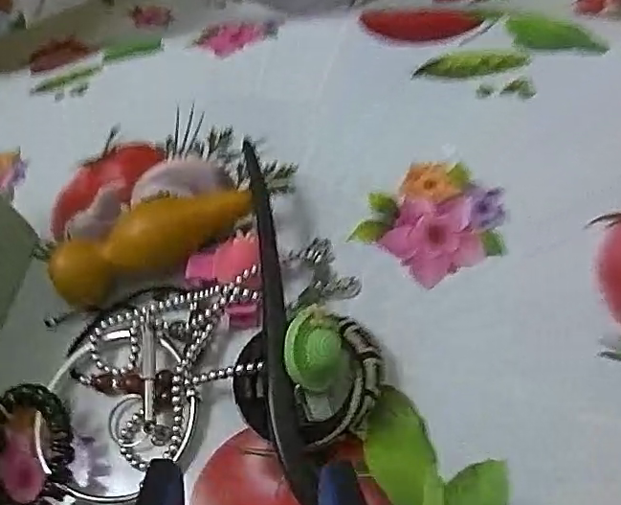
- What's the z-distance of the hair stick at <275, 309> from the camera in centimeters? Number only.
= 19.2
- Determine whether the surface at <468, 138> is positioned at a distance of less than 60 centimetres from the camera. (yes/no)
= Yes
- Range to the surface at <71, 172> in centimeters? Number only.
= 28.2
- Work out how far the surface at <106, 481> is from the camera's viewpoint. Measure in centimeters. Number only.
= 18.6
